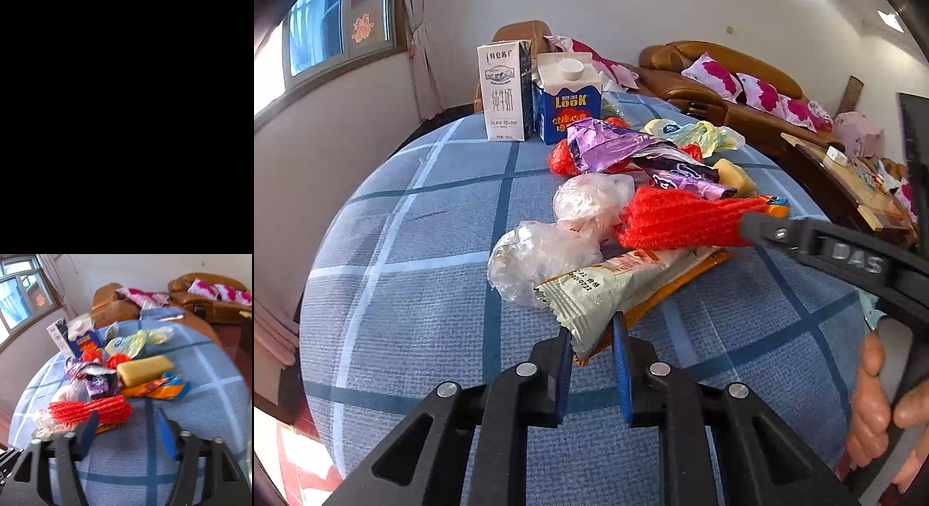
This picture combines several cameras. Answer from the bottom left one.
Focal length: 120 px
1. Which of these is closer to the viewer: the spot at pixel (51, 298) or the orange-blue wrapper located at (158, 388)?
the orange-blue wrapper located at (158, 388)
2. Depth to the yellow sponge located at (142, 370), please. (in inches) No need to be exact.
6 in
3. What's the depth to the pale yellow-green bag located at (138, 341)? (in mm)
204 mm
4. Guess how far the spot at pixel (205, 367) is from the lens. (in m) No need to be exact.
0.16 m
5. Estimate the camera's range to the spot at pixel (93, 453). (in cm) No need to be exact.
13 cm
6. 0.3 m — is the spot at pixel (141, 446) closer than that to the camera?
yes
